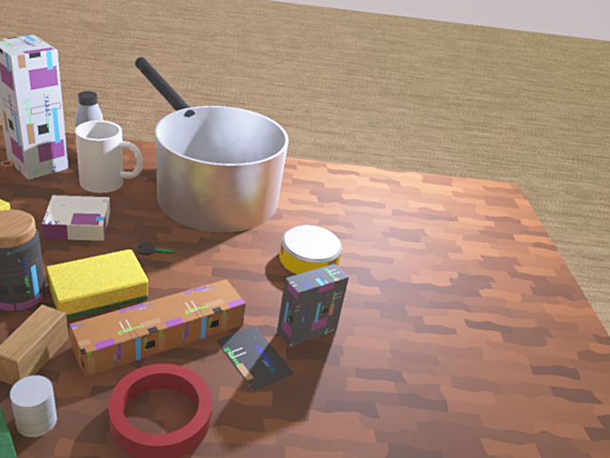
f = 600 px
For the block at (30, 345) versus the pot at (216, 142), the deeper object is the pot.
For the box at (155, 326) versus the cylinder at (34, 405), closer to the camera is the cylinder.
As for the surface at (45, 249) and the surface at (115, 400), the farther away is the surface at (45, 249).
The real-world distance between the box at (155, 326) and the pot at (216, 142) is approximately 438 mm.
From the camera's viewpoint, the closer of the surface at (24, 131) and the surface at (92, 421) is the surface at (92, 421).
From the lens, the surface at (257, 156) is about 1015 mm away.
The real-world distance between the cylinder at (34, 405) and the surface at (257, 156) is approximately 576 mm.
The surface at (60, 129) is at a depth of 936 mm.
